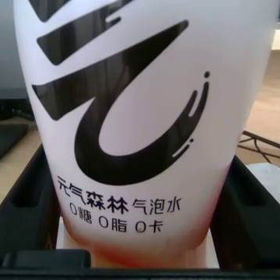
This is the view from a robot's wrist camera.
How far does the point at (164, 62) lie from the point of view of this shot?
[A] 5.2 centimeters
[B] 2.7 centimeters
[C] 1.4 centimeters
A
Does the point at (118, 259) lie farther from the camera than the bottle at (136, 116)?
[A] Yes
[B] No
A
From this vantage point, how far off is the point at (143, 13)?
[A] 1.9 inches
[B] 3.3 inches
A
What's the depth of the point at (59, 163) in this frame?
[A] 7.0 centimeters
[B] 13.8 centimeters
A
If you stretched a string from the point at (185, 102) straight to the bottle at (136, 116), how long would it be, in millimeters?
11 millimeters
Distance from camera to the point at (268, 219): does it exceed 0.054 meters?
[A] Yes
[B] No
A
